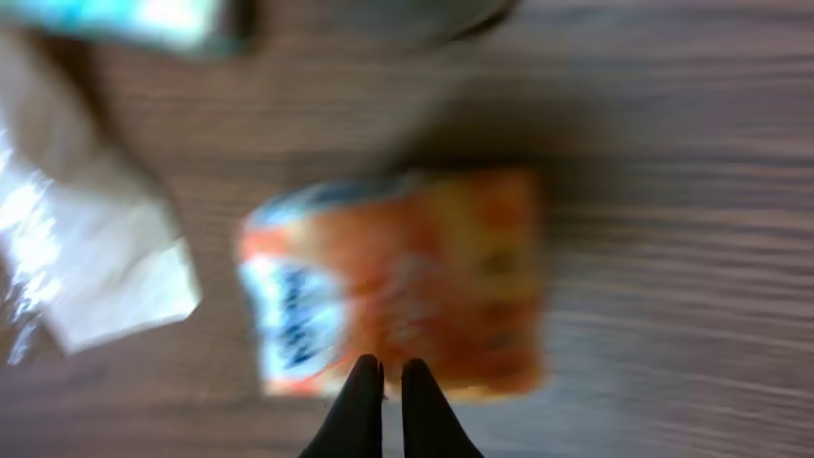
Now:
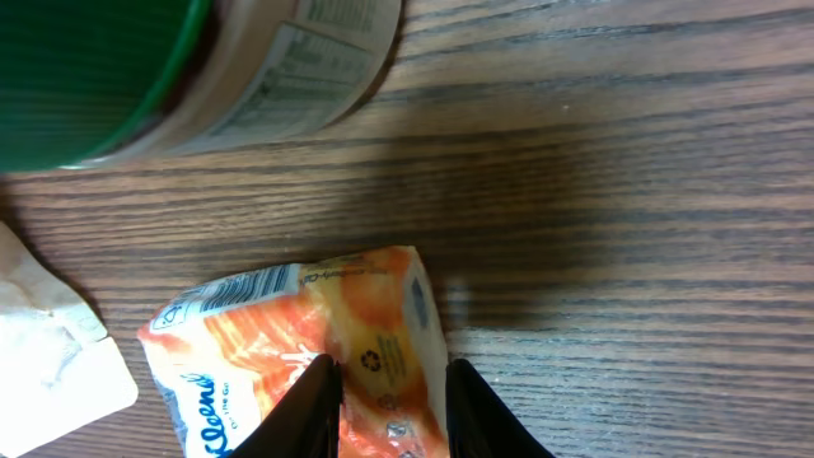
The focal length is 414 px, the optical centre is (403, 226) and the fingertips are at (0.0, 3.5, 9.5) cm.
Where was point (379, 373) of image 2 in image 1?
[488, 279]
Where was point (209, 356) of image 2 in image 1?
[307, 256]
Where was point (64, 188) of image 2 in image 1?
[159, 82]
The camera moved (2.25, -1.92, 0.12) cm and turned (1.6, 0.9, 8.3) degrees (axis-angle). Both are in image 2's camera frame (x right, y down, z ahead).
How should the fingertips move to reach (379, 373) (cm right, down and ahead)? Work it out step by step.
Same point in image 1: (488, 279)
Lens distortion: small
Without the rotation = (488, 279) rotated by (-1.6, -0.9, -8.3) degrees = (489, 278)
Disparity in x = 489 - 379 = 110 px
Pixels from centre = 489 - 403 = 86 px
Depth = (focal length · move right - pixels from centre · move ahead) / disparity = (414 · 2.25 - 86 · 0.12) / 110 = (931.5 - 10.32) / 110 = 921.18 / 110 = 8.4 cm
Right of the camera = (x - centre x) · depth / focal length = (379 - 403) · 8.4 / 414 = -0.5 cm
Down from the camera = (y - centre y) · depth / focal length = (373 - 226) · 8.4 / 414 = 3.0 cm
Offset = (right, down, depth) - fingertips = (-0.5, 3.0, 8.4) - (0.0, 3.5, 9.5) = (-0.5, -0.5, -1.1) cm
Would the fingertips close on that exact spot? yes
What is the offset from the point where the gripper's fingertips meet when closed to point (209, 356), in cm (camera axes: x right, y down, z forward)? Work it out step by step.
Same point in image 1: (307, 256)
Lens distortion: small
Without the rotation = (307, 256) rotated by (-1.6, -0.9, -8.3) degrees = (306, 282)
Disparity in x = 306 - 209 = 97 px
Pixels from centre = 306 - 403 = -97 px
Depth = (focal length · move right - pixels from centre · move ahead) / disparity = (414 · 2.25 - (-97) · 0.12) / 97 = (931.5 - (-11.64)) / 97 = 943.14 / 97 = 9.7 cm
Right of the camera = (x - centre x) · depth / focal length = (209 - 403) · 9.7 / 414 = -4.5 cm
Down from the camera = (y - centre y) · depth / focal length = (356 - 226) · 9.7 / 414 = 3.0 cm
Offset = (right, down, depth) - fingertips = (-4.5, 3.0, 9.7) - (0.0, 3.5, 9.5) = (-4.5, -0.5, 0.2) cm
Would the fingertips close on that exact spot? maybe
